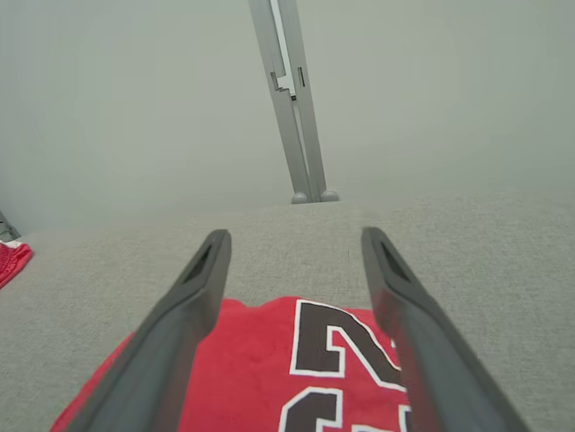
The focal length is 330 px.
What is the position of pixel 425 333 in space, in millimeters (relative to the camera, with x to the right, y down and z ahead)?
(29, 25, 71)

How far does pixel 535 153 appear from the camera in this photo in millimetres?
613

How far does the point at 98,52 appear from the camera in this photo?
68.7 centimetres

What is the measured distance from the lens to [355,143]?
0.676 metres

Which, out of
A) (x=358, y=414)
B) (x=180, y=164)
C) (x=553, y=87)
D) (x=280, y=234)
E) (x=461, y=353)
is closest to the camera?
(x=461, y=353)

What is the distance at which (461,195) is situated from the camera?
38.4 cm

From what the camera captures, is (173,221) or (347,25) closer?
(173,221)

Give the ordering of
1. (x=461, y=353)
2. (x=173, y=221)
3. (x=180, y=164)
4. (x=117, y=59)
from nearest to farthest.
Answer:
(x=461, y=353), (x=173, y=221), (x=117, y=59), (x=180, y=164)

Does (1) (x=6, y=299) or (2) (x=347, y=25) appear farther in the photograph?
(2) (x=347, y=25)

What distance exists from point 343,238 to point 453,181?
1.453 feet

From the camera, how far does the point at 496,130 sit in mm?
606

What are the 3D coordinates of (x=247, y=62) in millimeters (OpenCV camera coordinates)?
(-77, -298, 638)

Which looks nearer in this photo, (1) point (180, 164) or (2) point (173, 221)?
(2) point (173, 221)

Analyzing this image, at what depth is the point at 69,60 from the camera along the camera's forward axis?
0.709 m

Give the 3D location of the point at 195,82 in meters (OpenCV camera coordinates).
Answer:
(-0.189, -0.277, 0.678)

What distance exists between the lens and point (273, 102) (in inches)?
26.28

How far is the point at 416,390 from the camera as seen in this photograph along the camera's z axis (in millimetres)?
67

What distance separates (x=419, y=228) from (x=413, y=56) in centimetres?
38.3

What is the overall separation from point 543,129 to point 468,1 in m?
0.264

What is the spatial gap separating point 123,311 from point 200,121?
0.505 metres

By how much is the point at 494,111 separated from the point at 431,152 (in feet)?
0.409

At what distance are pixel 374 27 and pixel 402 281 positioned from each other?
59.8cm

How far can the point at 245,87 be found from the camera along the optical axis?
2.174ft
